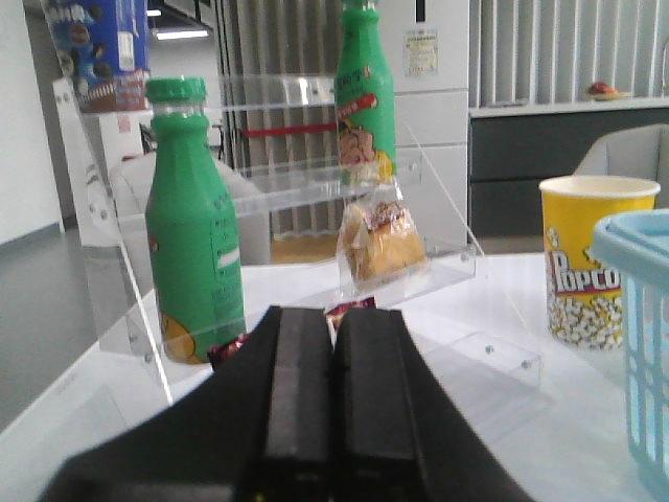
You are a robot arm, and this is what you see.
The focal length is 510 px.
camera depth of pixel (372, 59): 53.3 centimetres.
pixel (124, 442) observed depth: 6.7 centimetres.
measured depth of pixel (190, 191): 36.5 centimetres.
pixel (564, 289) depth value: 58.0 centimetres.
